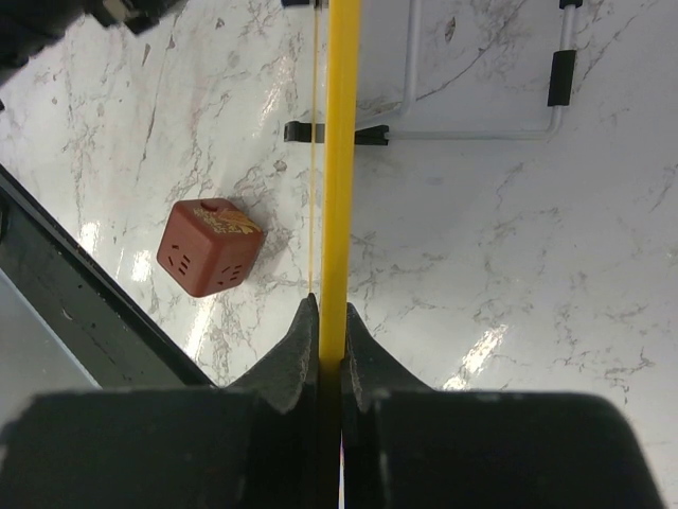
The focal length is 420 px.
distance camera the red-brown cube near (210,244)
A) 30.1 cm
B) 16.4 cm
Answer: A) 30.1 cm
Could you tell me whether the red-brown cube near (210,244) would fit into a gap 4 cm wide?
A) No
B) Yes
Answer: A) No
